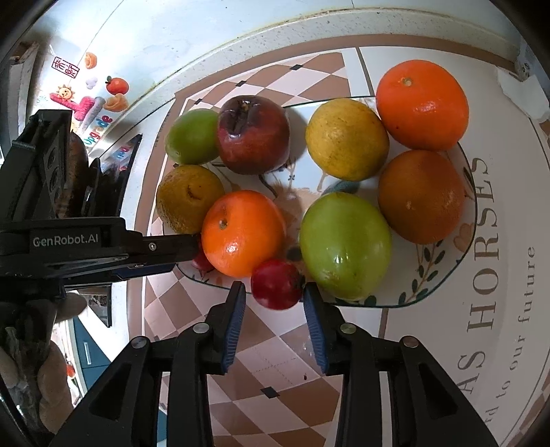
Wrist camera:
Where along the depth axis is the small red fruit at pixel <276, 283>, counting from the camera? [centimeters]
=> 11.3
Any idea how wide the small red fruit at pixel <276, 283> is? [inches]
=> 1.2
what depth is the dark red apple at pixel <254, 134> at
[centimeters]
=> 13.0
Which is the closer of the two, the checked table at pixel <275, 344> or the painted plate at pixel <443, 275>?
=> painted plate
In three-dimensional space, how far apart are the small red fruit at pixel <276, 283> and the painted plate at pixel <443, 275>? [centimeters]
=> 10.2
